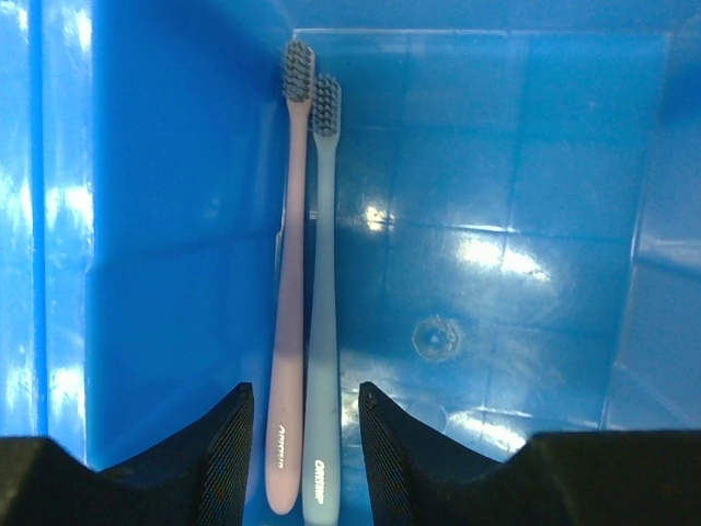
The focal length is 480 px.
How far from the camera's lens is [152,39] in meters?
0.093

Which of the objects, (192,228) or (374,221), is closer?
(192,228)

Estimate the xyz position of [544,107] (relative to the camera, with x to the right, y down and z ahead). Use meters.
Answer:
(0.064, -0.051, 0.162)

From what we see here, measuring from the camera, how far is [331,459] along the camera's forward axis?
0.586 feet

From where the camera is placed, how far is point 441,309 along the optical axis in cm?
17.5

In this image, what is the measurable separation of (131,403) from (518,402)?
0.439 feet

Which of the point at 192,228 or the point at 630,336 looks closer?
the point at 192,228

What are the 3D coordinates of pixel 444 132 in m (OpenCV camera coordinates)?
(0.032, -0.045, 0.167)

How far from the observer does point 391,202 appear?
172 mm

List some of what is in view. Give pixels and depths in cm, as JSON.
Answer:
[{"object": "pink toothbrush", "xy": [288, 319], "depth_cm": 17.1}, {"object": "blue-grey toothbrush", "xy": [322, 319], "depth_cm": 17.3}]

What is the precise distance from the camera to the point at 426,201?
17.0cm

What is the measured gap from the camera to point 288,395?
6.78 inches

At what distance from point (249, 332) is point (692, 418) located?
0.134 metres

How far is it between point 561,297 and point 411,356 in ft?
0.183

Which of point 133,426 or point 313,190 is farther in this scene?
point 313,190

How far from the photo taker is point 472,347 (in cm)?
17.5

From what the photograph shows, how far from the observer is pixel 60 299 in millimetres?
83

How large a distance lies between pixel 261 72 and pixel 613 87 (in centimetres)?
11.2
